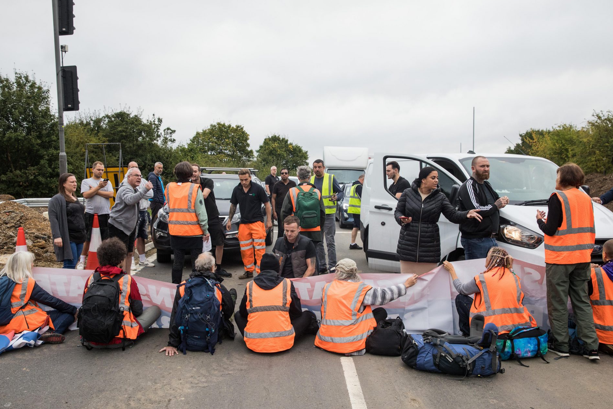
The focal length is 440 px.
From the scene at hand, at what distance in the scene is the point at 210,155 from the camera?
51901mm

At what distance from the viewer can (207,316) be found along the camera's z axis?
4533mm

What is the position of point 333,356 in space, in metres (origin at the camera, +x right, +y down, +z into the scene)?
(0.27, 1.55, 4.50)

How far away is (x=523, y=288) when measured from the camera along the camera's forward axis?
5.02 metres

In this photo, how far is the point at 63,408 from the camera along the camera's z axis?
11.3ft

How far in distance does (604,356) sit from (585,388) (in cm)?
97

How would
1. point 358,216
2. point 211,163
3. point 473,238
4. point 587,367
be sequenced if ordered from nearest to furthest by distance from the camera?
point 587,367, point 473,238, point 358,216, point 211,163

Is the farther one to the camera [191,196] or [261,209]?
[261,209]

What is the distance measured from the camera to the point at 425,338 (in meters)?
4.32

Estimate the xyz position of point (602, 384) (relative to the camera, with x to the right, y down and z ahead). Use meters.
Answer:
(2.59, 1.57, 3.88)

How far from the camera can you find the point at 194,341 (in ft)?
15.0

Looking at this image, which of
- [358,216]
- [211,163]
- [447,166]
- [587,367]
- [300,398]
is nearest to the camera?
[300,398]

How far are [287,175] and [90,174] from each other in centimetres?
1162

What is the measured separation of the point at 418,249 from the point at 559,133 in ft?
63.8

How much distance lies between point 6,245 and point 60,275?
5.05m

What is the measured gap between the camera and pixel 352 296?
4.42m

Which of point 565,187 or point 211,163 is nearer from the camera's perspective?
point 565,187

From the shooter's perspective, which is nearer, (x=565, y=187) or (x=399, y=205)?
(x=565, y=187)

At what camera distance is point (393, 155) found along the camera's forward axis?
696 cm

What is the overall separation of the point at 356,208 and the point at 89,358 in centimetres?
683

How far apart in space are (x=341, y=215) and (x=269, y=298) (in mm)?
11128

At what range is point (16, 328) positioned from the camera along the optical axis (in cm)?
464

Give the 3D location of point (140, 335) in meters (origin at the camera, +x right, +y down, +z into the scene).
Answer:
(-1.87, 1.48, 5.00)
